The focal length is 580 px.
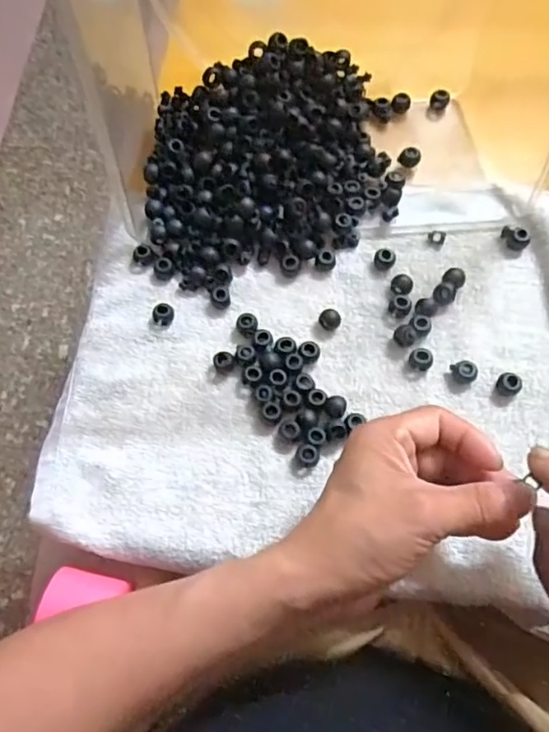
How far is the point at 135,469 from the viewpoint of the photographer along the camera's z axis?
378mm

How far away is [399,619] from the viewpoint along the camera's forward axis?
0.390m

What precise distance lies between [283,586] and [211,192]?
286 millimetres

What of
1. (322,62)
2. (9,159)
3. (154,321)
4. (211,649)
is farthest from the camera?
(9,159)

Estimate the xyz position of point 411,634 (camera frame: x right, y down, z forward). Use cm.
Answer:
(9.0, 17.7, 38.3)

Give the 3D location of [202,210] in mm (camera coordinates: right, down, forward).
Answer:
(-54, -115, 427)

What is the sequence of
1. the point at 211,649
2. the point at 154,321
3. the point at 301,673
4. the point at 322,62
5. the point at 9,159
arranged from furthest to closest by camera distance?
1. the point at 9,159
2. the point at 322,62
3. the point at 154,321
4. the point at 301,673
5. the point at 211,649

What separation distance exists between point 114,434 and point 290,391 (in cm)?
12.4

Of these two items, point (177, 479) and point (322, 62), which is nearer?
point (177, 479)

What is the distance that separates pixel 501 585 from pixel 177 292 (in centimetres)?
29.3

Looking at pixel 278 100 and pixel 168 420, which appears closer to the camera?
pixel 168 420

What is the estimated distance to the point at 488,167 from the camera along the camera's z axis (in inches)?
20.51

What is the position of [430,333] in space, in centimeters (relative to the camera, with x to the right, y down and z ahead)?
(10.9, -2.3, 41.7)

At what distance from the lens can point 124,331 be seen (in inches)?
16.34

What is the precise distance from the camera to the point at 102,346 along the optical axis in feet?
1.343

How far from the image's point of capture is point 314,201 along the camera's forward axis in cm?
43.4

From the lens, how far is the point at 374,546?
0.889 feet

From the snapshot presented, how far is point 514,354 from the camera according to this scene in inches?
16.30

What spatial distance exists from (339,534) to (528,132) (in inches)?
15.85

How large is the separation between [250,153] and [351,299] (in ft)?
0.439

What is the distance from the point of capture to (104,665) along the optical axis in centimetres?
27.0

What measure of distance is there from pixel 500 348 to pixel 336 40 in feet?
0.956

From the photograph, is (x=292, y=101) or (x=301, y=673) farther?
(x=292, y=101)
